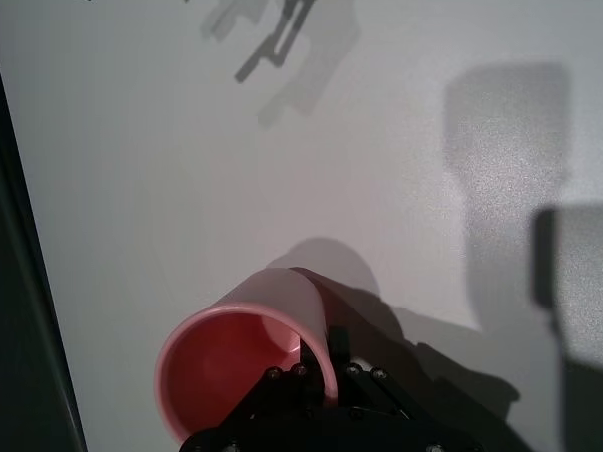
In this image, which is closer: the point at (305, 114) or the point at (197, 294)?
The point at (305, 114).

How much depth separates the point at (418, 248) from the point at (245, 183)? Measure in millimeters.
Looks like 56 millimetres.

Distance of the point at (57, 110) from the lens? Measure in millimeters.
Maybe 368 millimetres.

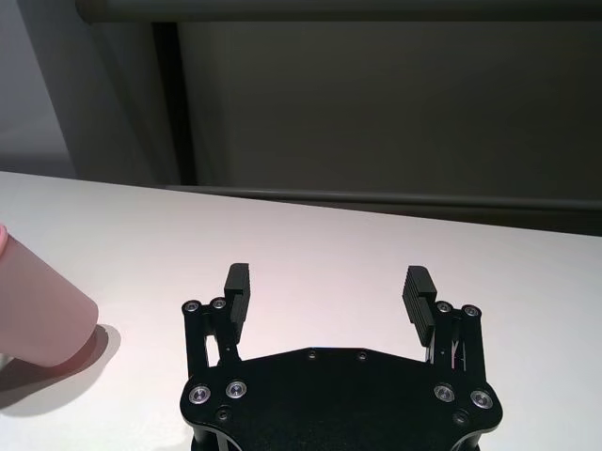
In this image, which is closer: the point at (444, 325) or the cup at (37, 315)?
The point at (444, 325).

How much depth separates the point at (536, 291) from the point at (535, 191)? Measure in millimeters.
Looks like 580 millimetres.

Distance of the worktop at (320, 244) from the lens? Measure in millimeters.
Maybe 398 millimetres.

